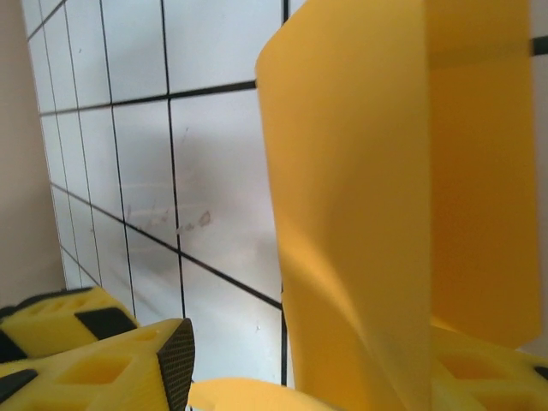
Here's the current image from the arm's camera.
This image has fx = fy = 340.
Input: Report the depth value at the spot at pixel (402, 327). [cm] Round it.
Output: 8
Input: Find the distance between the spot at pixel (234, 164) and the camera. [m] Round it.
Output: 0.17
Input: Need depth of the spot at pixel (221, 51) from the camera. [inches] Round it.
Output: 6
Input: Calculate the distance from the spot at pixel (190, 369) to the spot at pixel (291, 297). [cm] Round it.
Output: 6
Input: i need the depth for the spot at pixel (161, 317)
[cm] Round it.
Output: 27
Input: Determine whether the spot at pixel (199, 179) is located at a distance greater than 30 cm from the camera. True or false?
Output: False.
